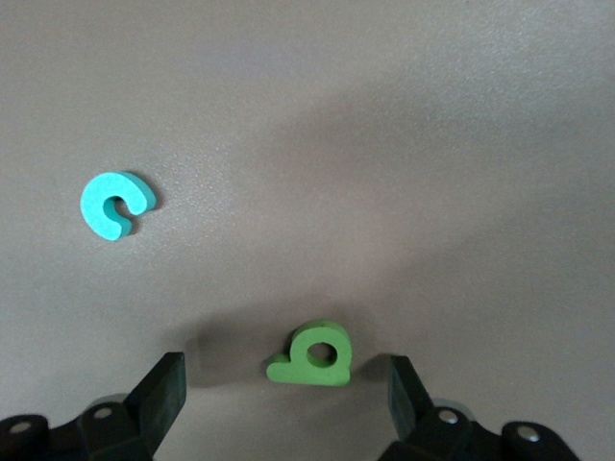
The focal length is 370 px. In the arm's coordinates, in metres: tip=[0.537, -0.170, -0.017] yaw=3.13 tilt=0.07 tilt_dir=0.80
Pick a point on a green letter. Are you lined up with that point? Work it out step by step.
Green letter: pixel (312, 356)
Where the gripper would land: (287, 375)
Offset right in the image ≈ 0.012 m
Offset up in the image ≈ 0.015 m
Image right, in the arm's axes = (cos(yaw), sin(yaw)) = (cos(3.13), sin(3.13)) = (-1.000, 0.012)
Image up, in the arm's axes = (-sin(yaw), cos(yaw)) = (-0.012, -1.000)
Move = offset right · image right + offset up · image up = 0.012 · (-1.000, 0.012) + 0.015 · (-0.012, -1.000) = (-0.012, -0.015) m
Target = tip + move = (0.537, -0.170) + (-0.012, -0.015) = (0.525, -0.185) m
Length of the move = √((-0.012)² + (-0.015)²) = 0.019 m
Lined up (within 0.02 m)? 0.019 < 0.02, so yes
